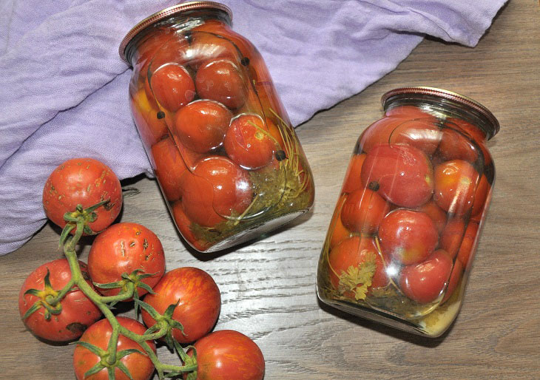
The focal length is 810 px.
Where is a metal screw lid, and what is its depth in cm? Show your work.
Position in the image: (447, 97)
Edges: (388, 91), (498, 120)
Apparent size = sqrt((498 - 388)^2 + (120 - 91)^2) = 114 px
Physical size ≈ 8.2 cm
Distance = focal length * physical size / apparent size = 810 * 8.2 / 114 = 58.3 cm
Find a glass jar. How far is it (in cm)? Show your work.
Position in the image: (213, 128)
Edges: (166, 8), (260, 234)
Apparent size = sqrt((260 - 166)^2 + (234 - 8)^2) = 245 px
Physical size ≈ 17.8 cm
Distance = focal length * physical size / apparent size = 810 * 17.8 / 245 = 58.8 cm
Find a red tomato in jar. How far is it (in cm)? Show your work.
Position in the image: (403, 134)
Edges: (362, 134), (441, 132)
Apparent size = sqrt((441 - 362)^2 + (134 - 132)^2) = 79 px
Physical size ≈ 5.8 cm
Distance = focal length * physical size / apparent size = 810 * 5.8 / 79 = 59.5 cm
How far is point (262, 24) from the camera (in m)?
0.673
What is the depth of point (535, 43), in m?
0.683
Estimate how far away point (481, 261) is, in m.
0.662
